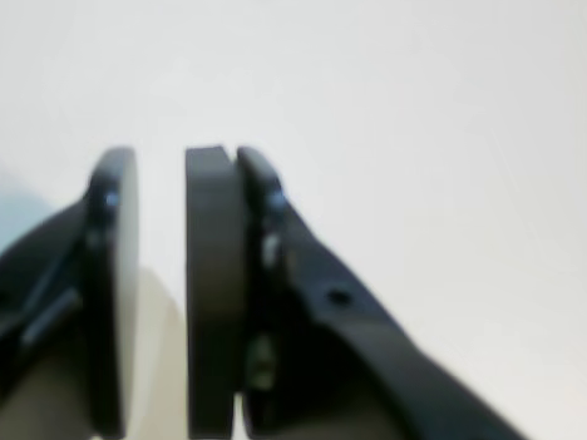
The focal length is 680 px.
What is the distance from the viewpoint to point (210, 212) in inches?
4.05

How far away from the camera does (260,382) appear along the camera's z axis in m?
0.098

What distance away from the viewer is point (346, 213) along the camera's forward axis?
19.7 centimetres

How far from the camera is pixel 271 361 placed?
0.094m

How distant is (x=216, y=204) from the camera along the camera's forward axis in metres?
0.103

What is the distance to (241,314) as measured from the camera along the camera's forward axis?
0.097 m
